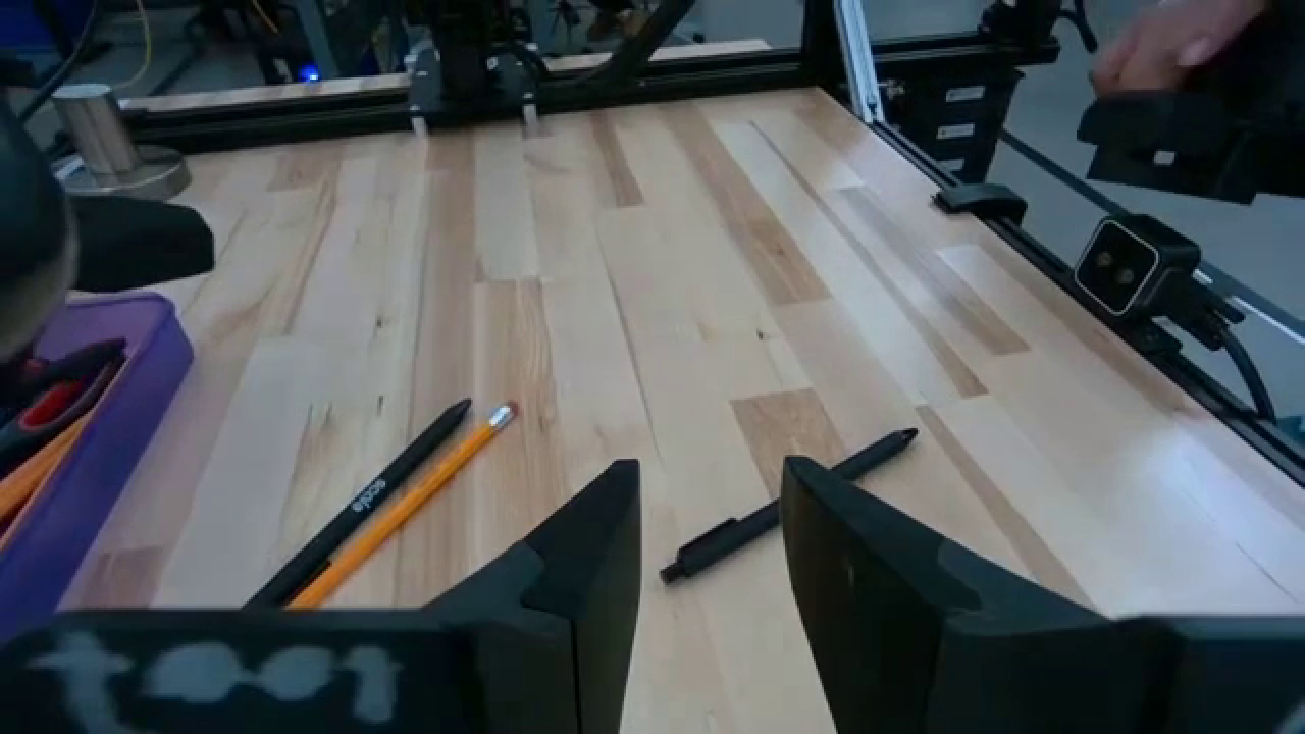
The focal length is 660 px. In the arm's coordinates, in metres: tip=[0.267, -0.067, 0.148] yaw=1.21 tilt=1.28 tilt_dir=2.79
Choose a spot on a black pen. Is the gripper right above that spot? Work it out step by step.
Black pen: at (737, 531)
Where the gripper would land: below the picture
Error right in the picture ≈ 0.020 m
Error up in the picture ≈ 0.106 m
Picture right, in the arm's axes = (cos(yaw), sin(yaw)) = (cos(1.21), sin(1.21)) = (0.353, 0.936)
Picture up, in the arm's axes = (-sin(yaw), cos(yaw)) = (-0.936, 0.353)
Move = error right × picture right + error up × picture up = 0.020 × (0.353, 0.936) + 0.106 × (-0.936, 0.353) = (-0.092, 0.056) m
New position = tip + move = (0.267, -0.067) + (-0.092, 0.056) = (0.175, -0.011) m
Length of the move = √((-0.092)² + 0.056²) = 0.108 m
Lined up (within 0.02 m)? 0.108 ≥ 0.02, so no
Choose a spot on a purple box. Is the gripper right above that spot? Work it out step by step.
Purple box: at (51, 541)
Where the gripper would land: below the picture
Error right in the picture ≈ -0.255 m
Error up in the picture ≈ 0.092 m
Picture right, in the arm's axes = (cos(yaw), sin(yaw)) = (cos(1.21), sin(1.21)) = (0.353, 0.936)
Picture up, in the arm's axes = (-sin(yaw), cos(yaw)) = (-0.936, 0.353)
Move = error right × picture right + error up × picture up = -0.255 × (0.353, 0.936) + 0.092 × (-0.936, 0.353) = (-0.176, -0.206) m
New position = tip + move = (0.267, -0.067) + (-0.176, -0.206) = (0.091, -0.273) m
Length of the move = √((-0.176)² + (-0.206)²) = 0.271 m
Lined up (within 0.02 m)? 0.271 ≥ 0.02, so no
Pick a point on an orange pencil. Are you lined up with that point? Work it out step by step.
Orange pencil: at (433, 482)
Where the gripper would land: below the picture
Error right in the picture ≈ -0.117 m
Error up in the picture ≈ 0.137 m
Picture right, in the arm's axes = (cos(yaw), sin(yaw)) = (cos(1.21), sin(1.21)) = (0.353, 0.936)
Picture up, in the arm's axes = (-sin(yaw), cos(yaw)) = (-0.936, 0.353)
Move = error right × picture right + error up × picture up = -0.117 × (0.353, 0.936) + 0.137 × (-0.936, 0.353) = (-0.170, -0.061) m
New position = tip + move = (0.267, -0.067) + (-0.170, -0.061) = (0.097, -0.128) m
Length of the move = √((-0.170)² + (-0.061)²) = 0.181 m
Lined up (within 0.02 m)? 0.181 ≥ 0.02, so no
